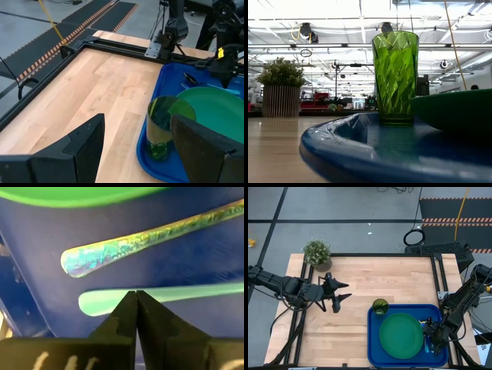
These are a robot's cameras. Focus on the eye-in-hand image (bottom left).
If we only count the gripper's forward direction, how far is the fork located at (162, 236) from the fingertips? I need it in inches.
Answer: 0.4in
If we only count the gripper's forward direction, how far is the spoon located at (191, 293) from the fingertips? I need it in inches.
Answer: 0.2in
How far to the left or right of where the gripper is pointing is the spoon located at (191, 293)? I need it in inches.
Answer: 1.4in to the right
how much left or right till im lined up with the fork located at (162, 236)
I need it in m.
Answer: 0.015m to the right
